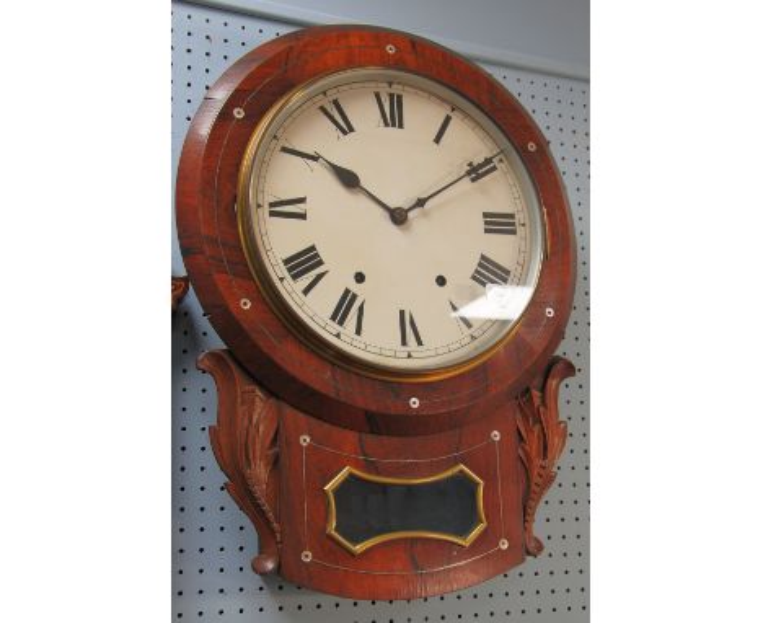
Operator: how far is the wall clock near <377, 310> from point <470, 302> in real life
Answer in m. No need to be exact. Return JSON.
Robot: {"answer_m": 0.1}
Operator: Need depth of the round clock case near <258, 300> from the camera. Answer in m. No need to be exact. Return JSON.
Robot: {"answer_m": 1.4}
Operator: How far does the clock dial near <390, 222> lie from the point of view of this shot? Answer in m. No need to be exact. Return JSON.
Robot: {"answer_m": 1.5}
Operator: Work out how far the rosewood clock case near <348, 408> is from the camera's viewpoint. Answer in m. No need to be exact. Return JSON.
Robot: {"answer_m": 1.4}
